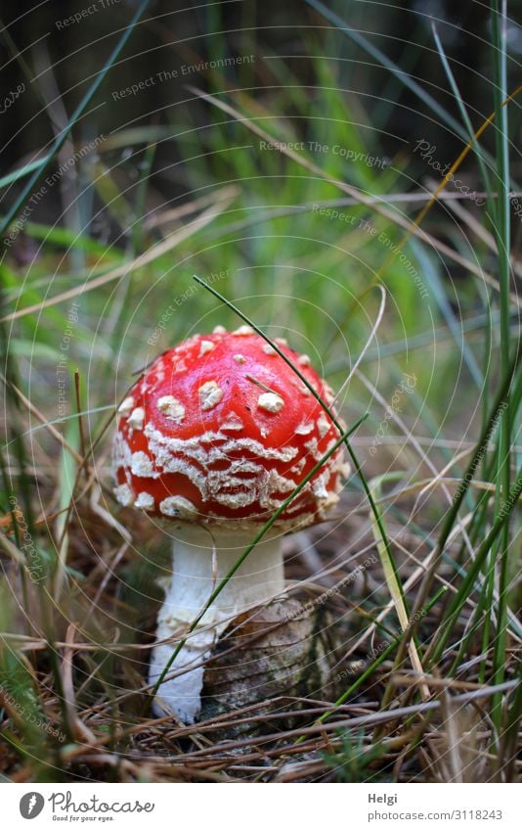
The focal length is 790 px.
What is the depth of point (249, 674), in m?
0.22
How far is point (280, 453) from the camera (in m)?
0.21
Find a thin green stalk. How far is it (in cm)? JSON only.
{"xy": [317, 397], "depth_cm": 20.1}
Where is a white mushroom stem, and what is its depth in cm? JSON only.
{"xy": [195, 595], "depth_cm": 24.1}
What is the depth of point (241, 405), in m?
0.21
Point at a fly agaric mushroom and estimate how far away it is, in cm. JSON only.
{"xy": [223, 482], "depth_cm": 21.2}
